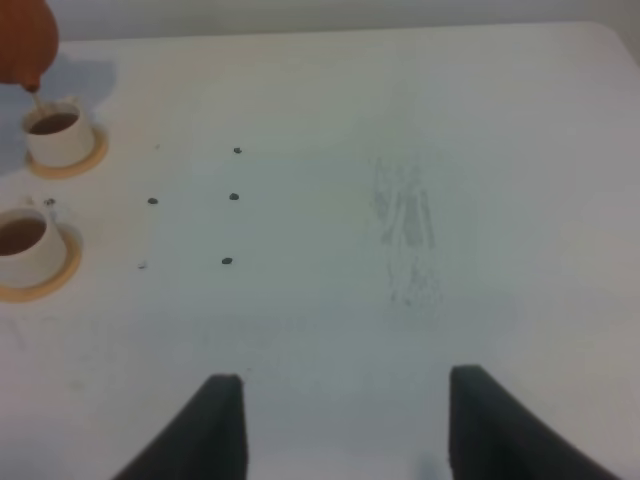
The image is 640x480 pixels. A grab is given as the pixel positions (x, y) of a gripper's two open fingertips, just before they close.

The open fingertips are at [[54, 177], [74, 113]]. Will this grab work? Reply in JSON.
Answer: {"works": true}

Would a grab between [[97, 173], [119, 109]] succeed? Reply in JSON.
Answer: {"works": false, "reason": "misses"}

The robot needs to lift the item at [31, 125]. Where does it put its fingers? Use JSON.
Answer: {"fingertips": [[18, 157], [105, 129]]}

